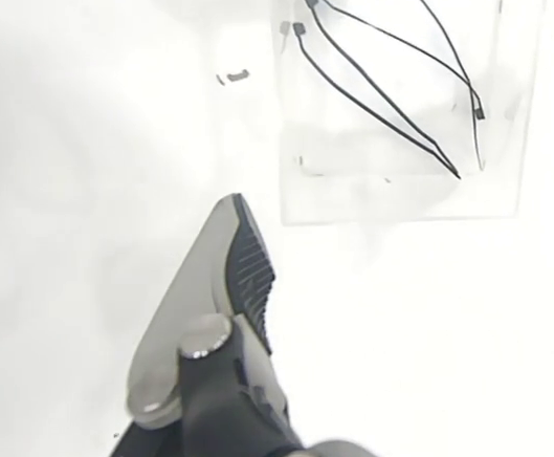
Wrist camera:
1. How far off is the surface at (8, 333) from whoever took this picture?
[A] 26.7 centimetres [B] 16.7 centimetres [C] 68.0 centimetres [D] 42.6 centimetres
[A] 26.7 centimetres
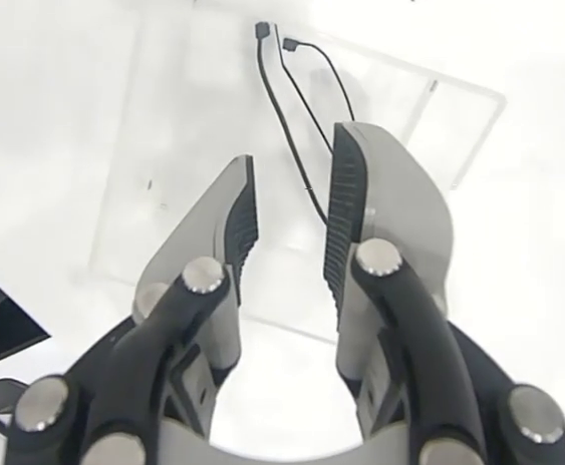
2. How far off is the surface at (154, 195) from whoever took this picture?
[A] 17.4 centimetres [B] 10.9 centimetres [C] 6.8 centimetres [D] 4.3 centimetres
[A] 17.4 centimetres
